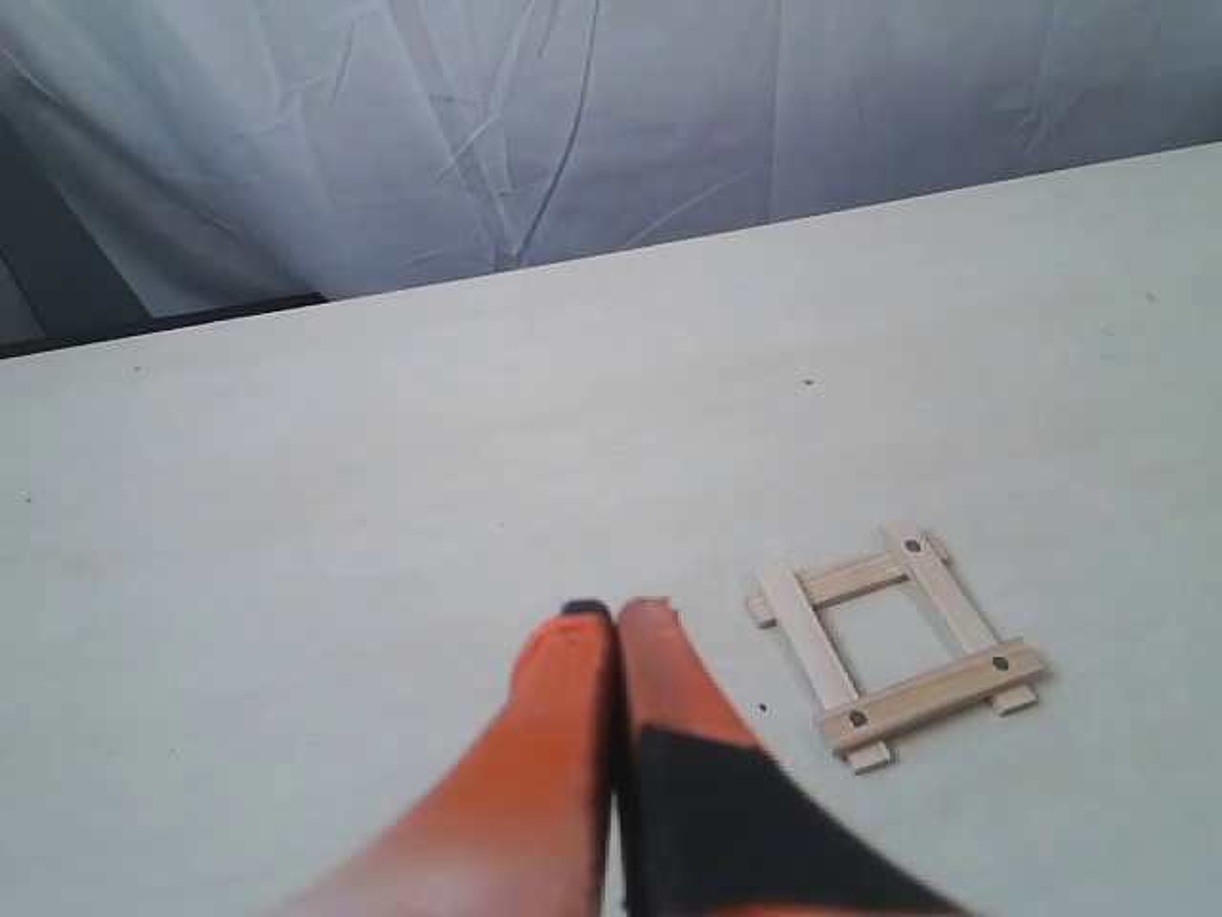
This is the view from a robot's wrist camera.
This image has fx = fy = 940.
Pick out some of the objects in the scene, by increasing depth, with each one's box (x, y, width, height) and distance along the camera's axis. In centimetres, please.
- wooden square frame: [747, 522, 296, 252], 41.6 cm
- gray fabric curtain: [0, 0, 1222, 315], 79.5 cm

